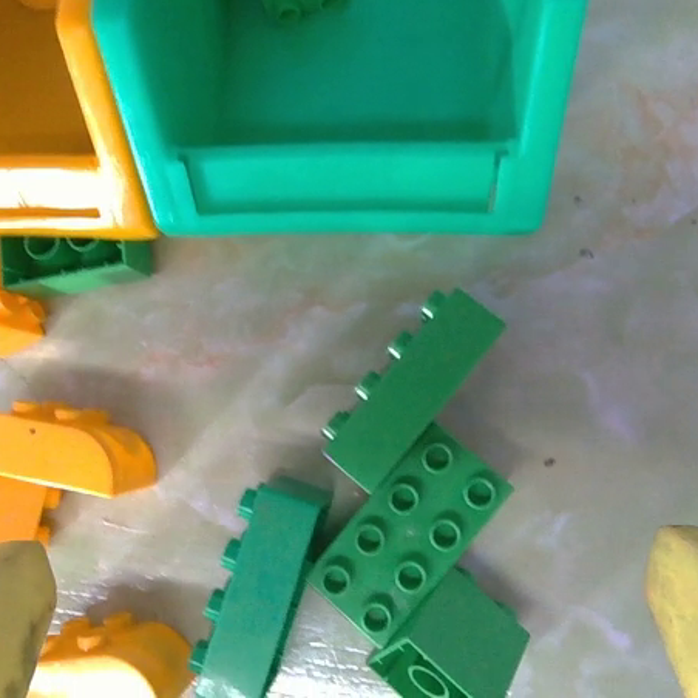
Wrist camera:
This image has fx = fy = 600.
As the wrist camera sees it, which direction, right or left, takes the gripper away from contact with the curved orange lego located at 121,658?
right
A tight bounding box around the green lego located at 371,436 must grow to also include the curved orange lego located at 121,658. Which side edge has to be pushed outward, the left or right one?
left
